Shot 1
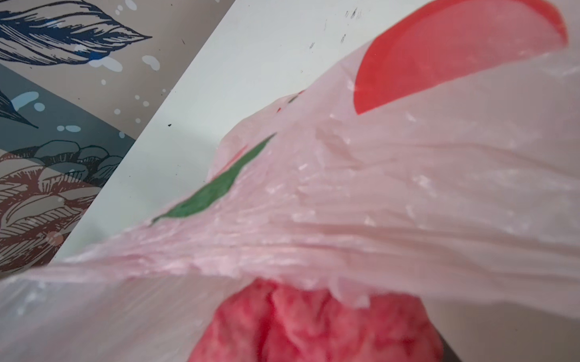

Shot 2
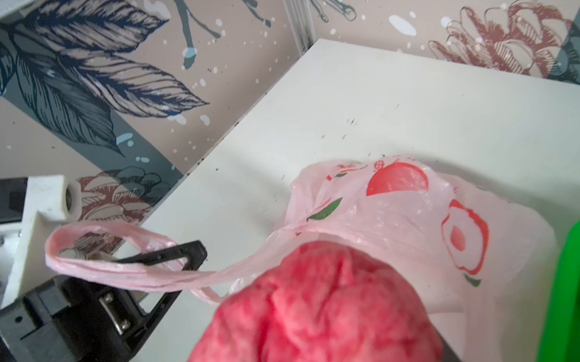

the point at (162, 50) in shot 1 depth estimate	46.7 centimetres
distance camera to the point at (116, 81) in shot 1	43.7 centimetres
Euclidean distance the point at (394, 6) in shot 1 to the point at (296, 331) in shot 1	33.2 centimetres
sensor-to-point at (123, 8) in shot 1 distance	41.4 centimetres
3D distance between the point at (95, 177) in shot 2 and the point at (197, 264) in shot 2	39.1 centimetres
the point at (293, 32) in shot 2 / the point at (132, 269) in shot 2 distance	69.8 centimetres
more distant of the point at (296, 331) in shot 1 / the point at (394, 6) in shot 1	The point at (394, 6) in shot 1
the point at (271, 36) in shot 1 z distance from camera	36.8 centimetres
